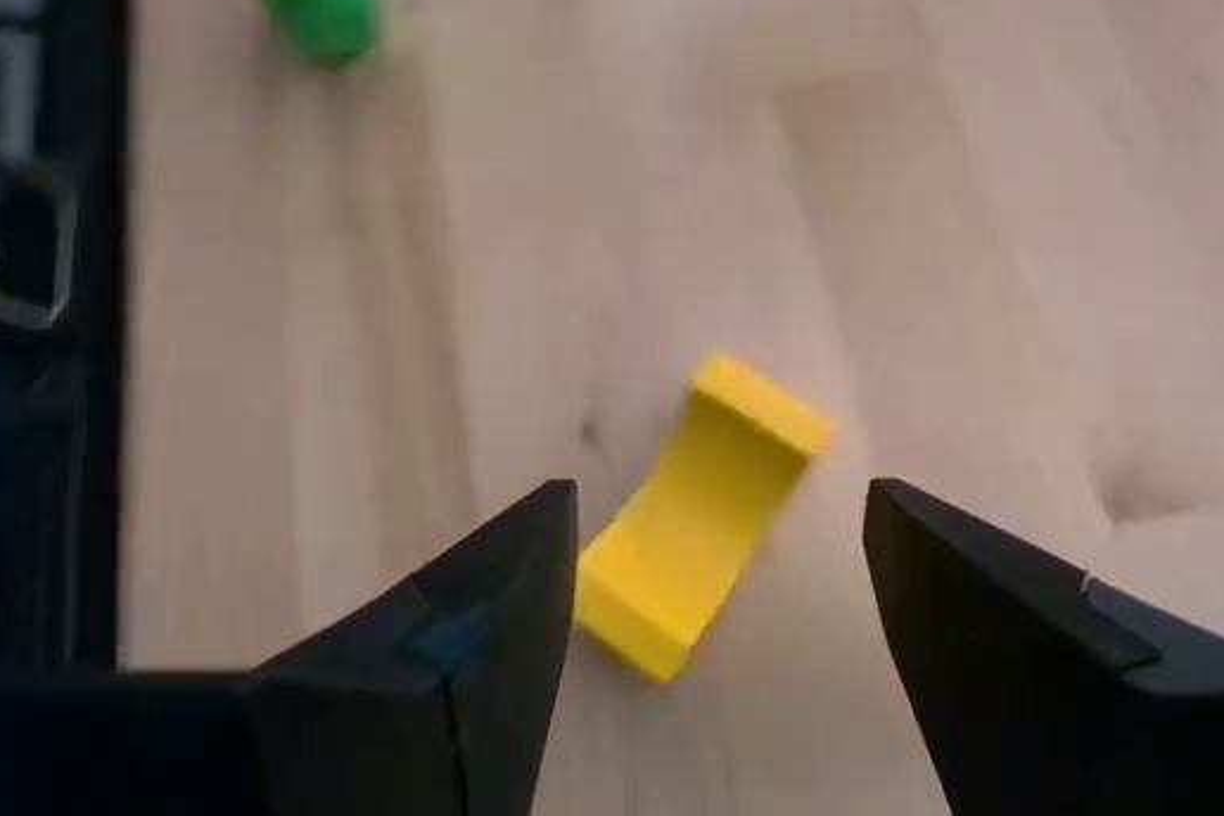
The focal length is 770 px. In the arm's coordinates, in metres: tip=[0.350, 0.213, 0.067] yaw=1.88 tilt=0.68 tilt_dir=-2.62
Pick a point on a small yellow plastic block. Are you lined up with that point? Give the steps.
Small yellow plastic block: at (663, 565)
Going straight down, the gripper lands at: (754, 555)
Gap right in the image ≈ -0.018 m
Gap up in the image ≈ -0.003 m
Image right, in the arm's axes = (cos(yaw), sin(yaw)) = (cos(1.88), sin(1.88)) = (-0.304, 0.953)
Image up, in the arm's axes = (-sin(yaw), cos(yaw)) = (-0.953, -0.304)
Move = gap right × image right + gap up × image up = -0.018 × (-0.304, 0.953) + (-0.003) × (-0.953, -0.304) = (0.008, -0.016) m
Goal = tip + move = (0.350, 0.213) + (0.008, -0.016) = (0.358, 0.197) m
Length of the move = √(0.008² + (-0.016)²) = 0.018 m
Lined up (within 0.02 m)? 0.018 < 0.02, so yes
